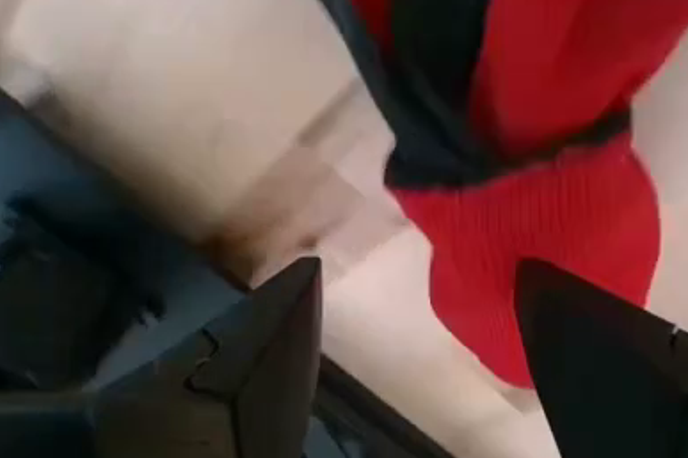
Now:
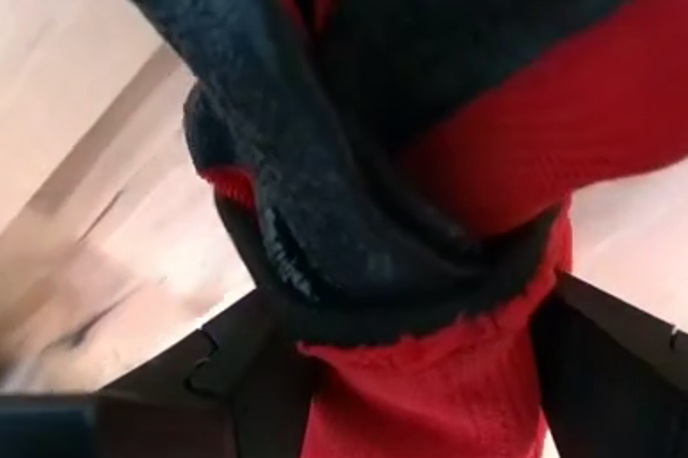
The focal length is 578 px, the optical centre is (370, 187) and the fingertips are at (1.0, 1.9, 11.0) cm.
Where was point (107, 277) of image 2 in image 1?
[341, 196]
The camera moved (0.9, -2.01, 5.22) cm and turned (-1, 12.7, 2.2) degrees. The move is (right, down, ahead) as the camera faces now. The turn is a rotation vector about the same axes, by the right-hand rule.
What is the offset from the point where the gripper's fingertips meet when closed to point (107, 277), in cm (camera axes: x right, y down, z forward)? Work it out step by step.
Match in image 1: (341, 196)
Lens distortion: small
Corrected for the turn = (341, 196) rotated by (1, -12.7, -2.2) degrees = (209, 190)
Parallax in x = 209 - 107 = 102 px
Pixels from centre = 209 - 370 = -161 px
Depth = (focal length · move right - pixels from centre · move ahead) / parallax = (578 · 0.9 - (-161) · 5.22) / 102 = (520.2 - (-840.42)) / 102 = 1360.62 / 102 = 13.3 cm
Right of the camera = (x - centre x) · depth / focal length = (107 - 370) · 13.3 / 578 = -6.1 cm
Down from the camera = (y - centre y) · depth / focal length = (277 - 187) · 13.3 / 578 = 2.1 cm
Offset = (right, down, depth) - fingertips = (-6.1, 2.1, 13.3) - (1.0, 1.9, 11.0) = (-7.1, 0.2, 2.3) cm
Between the fingers? no
